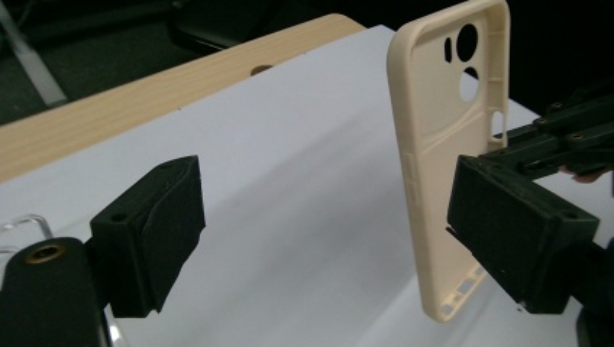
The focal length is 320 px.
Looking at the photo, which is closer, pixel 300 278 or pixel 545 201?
pixel 545 201

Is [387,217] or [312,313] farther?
[387,217]

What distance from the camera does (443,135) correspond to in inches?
6.43

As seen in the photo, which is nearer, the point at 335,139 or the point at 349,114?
the point at 335,139

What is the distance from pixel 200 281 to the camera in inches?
9.80

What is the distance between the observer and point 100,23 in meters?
1.483

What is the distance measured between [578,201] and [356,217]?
26.9 centimetres

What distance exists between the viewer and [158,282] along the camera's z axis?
2.85 inches

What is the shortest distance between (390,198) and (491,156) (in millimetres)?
151

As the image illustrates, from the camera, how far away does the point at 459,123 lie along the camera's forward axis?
0.170 m

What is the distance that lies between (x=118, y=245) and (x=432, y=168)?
0.143 meters

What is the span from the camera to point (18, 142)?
0.326m

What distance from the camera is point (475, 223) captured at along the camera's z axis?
0.087 metres

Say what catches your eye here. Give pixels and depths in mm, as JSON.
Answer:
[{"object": "case", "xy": [442, 145], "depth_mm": 164}]

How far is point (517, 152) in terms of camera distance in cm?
17.6

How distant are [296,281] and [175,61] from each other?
4.627ft

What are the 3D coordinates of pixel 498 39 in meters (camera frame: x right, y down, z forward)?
(0.097, -0.068, 0.158)

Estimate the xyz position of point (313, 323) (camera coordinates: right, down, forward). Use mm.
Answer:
(5, 116, 243)
